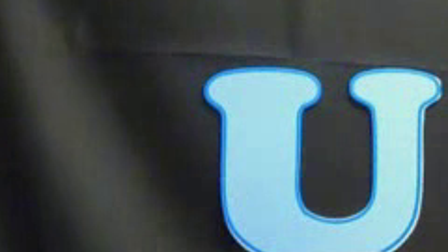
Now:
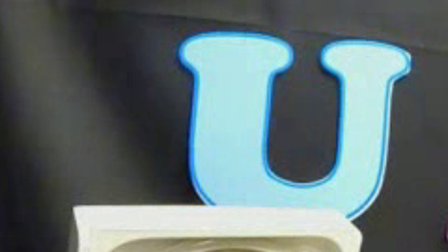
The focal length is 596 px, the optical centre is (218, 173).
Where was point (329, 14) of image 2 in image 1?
[354, 42]
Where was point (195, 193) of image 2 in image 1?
[230, 235]
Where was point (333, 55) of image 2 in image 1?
[361, 84]
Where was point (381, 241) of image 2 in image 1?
out of view
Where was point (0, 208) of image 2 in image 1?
out of view
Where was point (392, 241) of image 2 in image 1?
out of view
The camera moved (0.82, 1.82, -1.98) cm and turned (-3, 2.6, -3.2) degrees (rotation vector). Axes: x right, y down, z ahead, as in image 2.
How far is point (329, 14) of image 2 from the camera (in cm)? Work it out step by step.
In image 1: (354, 42)
Lens distortion: too large to triangulate
Depth by eye ~ 82.4 cm
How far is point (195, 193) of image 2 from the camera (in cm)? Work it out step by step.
In image 1: (230, 235)
Lens distortion: too large to triangulate
Depth by eye ~ 84.9 cm
